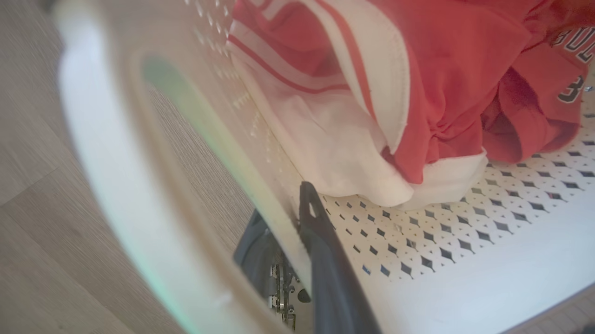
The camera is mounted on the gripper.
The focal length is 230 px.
| the spot at pixel 45,246 observed depth | 0.406 m |
| the spot at pixel 207,195 distance to camera | 0.409 m |
| the spot at pixel 54,181 camera distance | 0.379 m |
| the spot at pixel 125,285 camera distance | 0.454 m |
| 3D dist the spot at pixel 54,181 to the spot at pixel 125,285 | 0.245 m |
| distance from camera to the spot at pixel 75,204 | 0.394 m |
| the spot at pixel 241,225 camera depth | 0.436 m |
